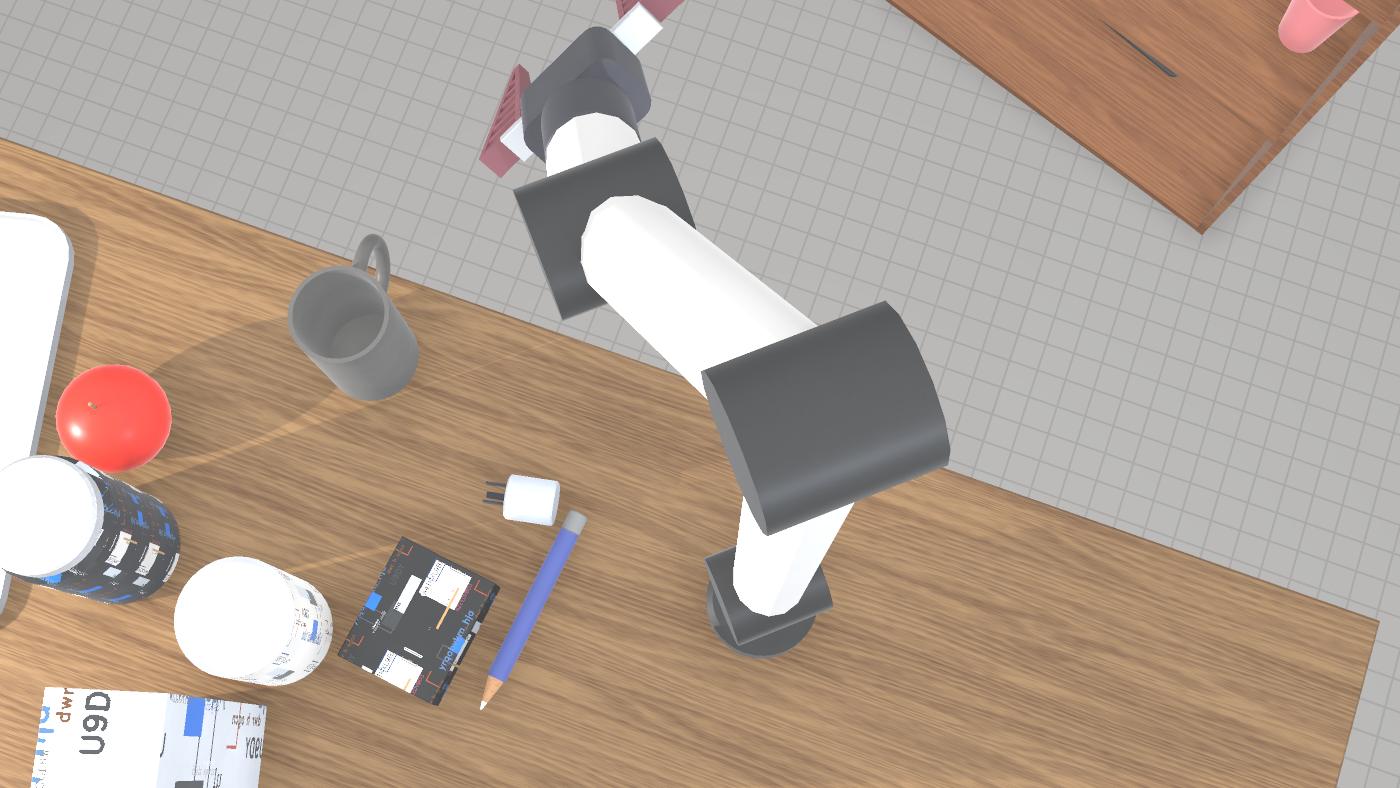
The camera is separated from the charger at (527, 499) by 1.06m.
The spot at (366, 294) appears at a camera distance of 1.07m.
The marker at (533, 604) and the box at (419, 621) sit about 0.08m from each other.
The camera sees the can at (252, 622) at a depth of 0.96m.
